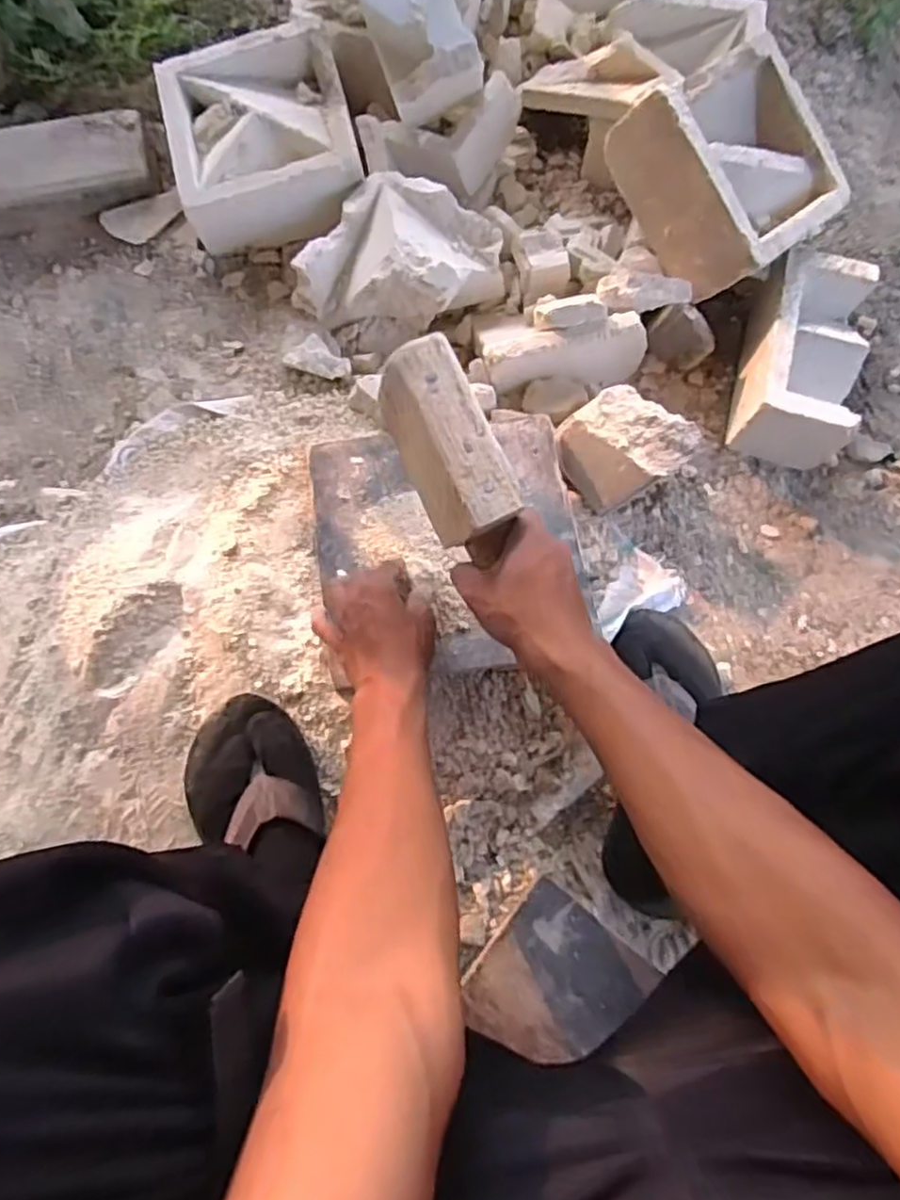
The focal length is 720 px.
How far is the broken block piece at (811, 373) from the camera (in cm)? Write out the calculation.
Edge pixels: (826, 253), (782, 468)
True size: about 23.8 cm
Size in the image = sqrt((826 - 782)^2 + (468 - 253)^2) = 219 px
Depth = focal length * true size / size in the image = 720 * 23.8 / 219 = 78.2 cm
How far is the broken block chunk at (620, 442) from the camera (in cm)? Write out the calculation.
Edge pixels: (574, 489), (689, 421)
True size: about 13.7 cm
Size in the image = sqrt((689 - 574)^2 + (489 - 421)^2) = 134 px
Depth = focal length * true size / size in the image = 720 * 13.7 / 134 = 73.6 cm
